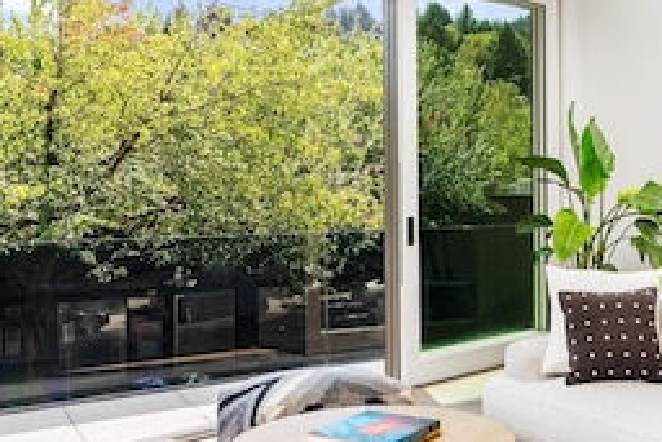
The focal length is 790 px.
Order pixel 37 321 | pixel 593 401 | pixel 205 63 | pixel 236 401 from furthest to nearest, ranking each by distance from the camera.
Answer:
pixel 205 63, pixel 37 321, pixel 236 401, pixel 593 401

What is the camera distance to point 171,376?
5.09 m

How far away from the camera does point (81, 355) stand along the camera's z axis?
490cm

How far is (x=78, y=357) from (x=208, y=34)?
2410mm

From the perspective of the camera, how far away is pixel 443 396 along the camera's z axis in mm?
4557

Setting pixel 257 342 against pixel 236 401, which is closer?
pixel 236 401

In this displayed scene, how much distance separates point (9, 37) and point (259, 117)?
160 cm

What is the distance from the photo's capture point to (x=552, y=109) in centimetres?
536

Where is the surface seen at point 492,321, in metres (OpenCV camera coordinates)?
(1.09, 0.67, 5.18)

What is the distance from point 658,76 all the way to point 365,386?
2.98m

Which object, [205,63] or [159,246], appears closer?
[159,246]

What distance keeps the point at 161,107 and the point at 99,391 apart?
199 centimetres

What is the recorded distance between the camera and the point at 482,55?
506cm

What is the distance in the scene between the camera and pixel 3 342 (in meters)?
4.67

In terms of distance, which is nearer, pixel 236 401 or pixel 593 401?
pixel 593 401

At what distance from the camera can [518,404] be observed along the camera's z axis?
310cm

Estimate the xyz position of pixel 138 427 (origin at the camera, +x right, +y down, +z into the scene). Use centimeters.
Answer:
(-95, 107, 451)

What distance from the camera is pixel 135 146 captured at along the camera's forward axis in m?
5.80

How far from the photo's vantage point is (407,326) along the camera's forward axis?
183 inches

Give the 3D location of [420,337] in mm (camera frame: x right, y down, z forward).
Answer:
(553, 692, 4743)

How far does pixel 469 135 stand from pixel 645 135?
1175 millimetres

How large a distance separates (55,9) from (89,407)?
252 centimetres

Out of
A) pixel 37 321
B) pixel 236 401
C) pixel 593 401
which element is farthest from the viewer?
pixel 37 321
